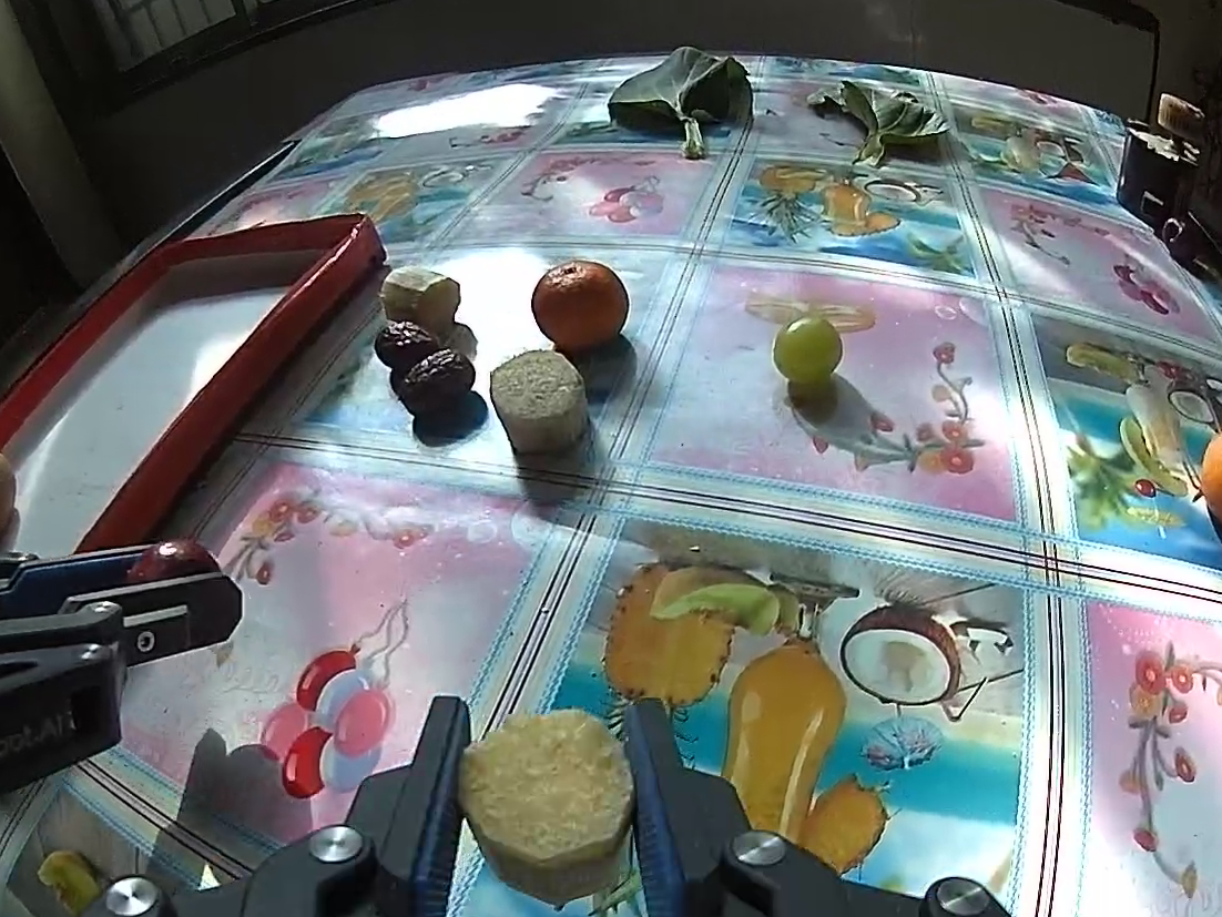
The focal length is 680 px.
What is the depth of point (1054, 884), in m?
0.111
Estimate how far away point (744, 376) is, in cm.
23.2
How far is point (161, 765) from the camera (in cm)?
17.8
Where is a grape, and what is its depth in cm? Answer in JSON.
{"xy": [805, 350], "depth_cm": 21.2}
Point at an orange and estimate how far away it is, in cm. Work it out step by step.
Location: (578, 301)
Opposite edges: (537, 325), (622, 283)
Apparent span = √((622 - 537)² + (325 - 283)²) = 95 px
Actual span ≈ 3.5 cm
Depth = focal length · actual span / apparent span = 680 · 3.5 / 95 = 25.1 cm
